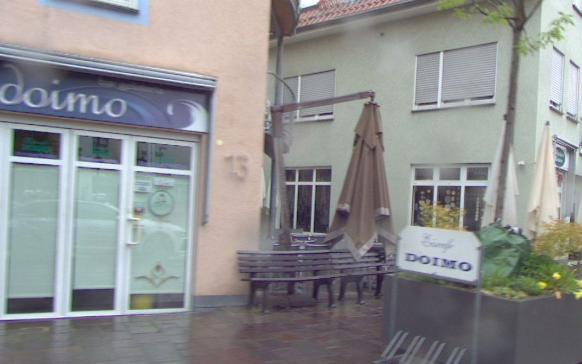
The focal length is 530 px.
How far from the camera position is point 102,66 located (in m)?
6.53

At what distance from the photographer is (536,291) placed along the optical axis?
4827 mm

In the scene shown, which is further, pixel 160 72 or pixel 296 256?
pixel 296 256

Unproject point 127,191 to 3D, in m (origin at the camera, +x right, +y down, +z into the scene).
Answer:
(-2.08, 0.12, 6.89)

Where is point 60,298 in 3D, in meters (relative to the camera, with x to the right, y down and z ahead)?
(-2.78, 1.35, 6.49)

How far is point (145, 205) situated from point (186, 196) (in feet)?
1.77

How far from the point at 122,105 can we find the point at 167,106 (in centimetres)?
54

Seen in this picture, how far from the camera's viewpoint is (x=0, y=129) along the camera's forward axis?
6.30m

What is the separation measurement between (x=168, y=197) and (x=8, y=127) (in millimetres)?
2001

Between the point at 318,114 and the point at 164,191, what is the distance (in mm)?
9799

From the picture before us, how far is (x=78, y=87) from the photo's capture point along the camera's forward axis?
21.6 feet

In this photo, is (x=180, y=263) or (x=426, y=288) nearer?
(x=426, y=288)

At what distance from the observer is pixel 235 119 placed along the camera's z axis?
735 centimetres

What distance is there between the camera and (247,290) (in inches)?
293

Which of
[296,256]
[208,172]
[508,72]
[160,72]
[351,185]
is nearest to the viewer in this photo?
[508,72]

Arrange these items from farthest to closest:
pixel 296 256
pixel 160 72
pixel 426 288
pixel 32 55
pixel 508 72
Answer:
pixel 296 256
pixel 160 72
pixel 32 55
pixel 508 72
pixel 426 288

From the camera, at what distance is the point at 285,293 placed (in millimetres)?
7361

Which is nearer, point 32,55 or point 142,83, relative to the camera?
point 32,55

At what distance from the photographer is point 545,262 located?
4.94 m

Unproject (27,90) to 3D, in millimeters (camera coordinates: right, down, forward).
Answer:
(-2999, -990, 6288)

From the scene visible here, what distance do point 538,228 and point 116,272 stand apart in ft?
16.2

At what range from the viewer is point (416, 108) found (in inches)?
551

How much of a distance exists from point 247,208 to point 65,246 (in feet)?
7.61
